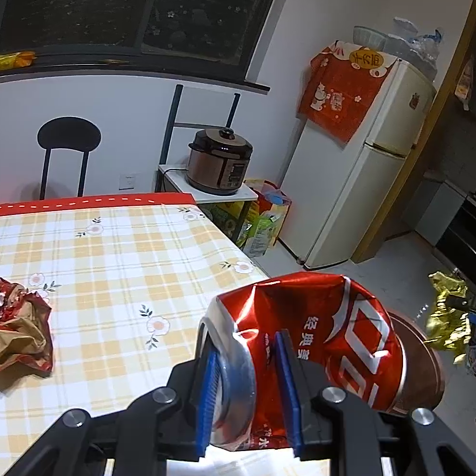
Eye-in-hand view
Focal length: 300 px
Comparing how far the brown trash bin and the pressure cooker are from the camera, the nearer is the brown trash bin.
The pressure cooker is approximately 10.3 inches in width.
Depth-wise, of the crushed red drink can and the white fridge, the nearer is the crushed red drink can.
Of the two, the crumpled red-and-brown wrapper and the yellow checked tablecloth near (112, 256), the one nearest the camera is the crumpled red-and-brown wrapper.
